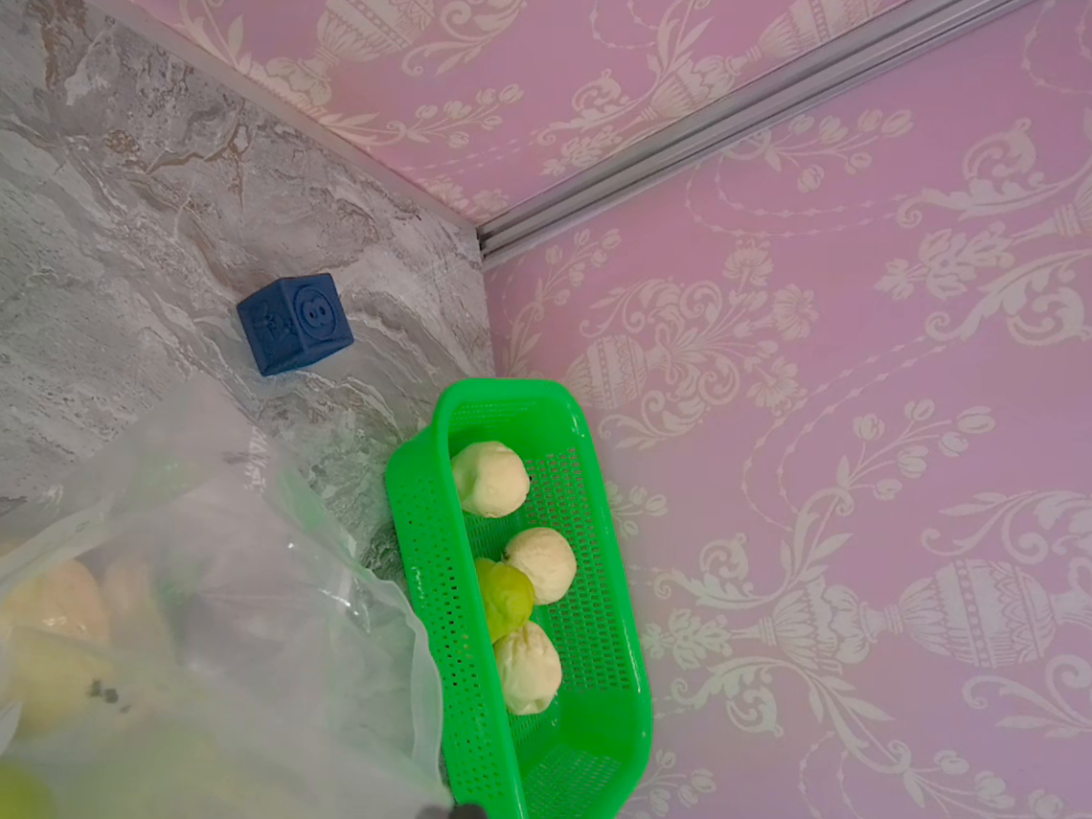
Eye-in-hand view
The breadth of the blue cube is about seven centimetres.
From the lens, the blue cube is about forty-six centimetres away.
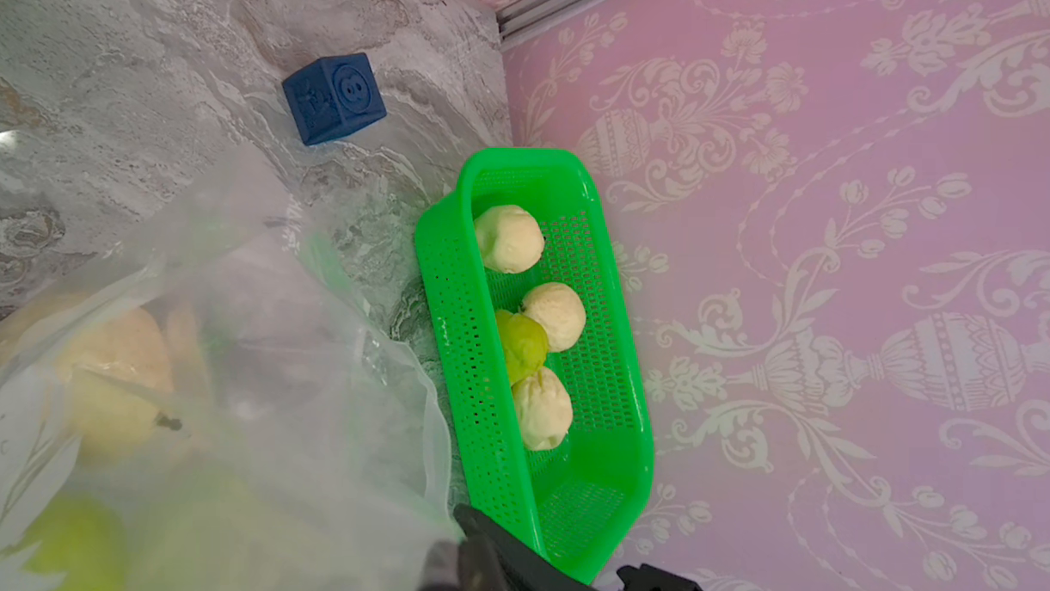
From the lens, the blue cube is about forty-six centimetres away.
